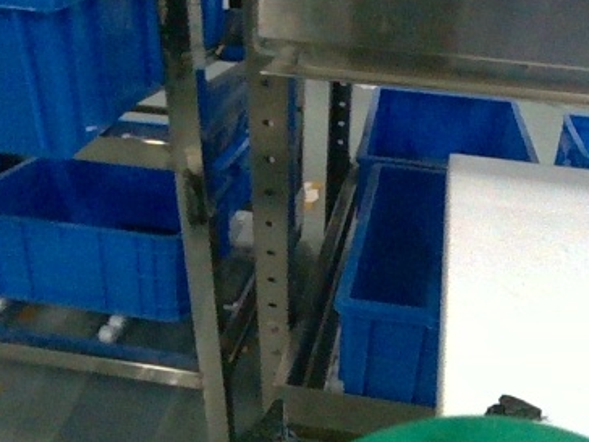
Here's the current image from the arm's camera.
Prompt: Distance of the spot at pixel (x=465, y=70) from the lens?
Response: Around 22.0 inches.

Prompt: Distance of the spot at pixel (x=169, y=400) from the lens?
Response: Around 50.3 inches.

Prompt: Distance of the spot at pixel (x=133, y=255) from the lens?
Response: Around 41.6 inches.

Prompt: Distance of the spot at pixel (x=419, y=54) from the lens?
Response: Around 21.9 inches.

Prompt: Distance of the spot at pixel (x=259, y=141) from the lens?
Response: Around 31.5 inches.

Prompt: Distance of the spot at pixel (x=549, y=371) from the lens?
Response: Around 16.5 inches.

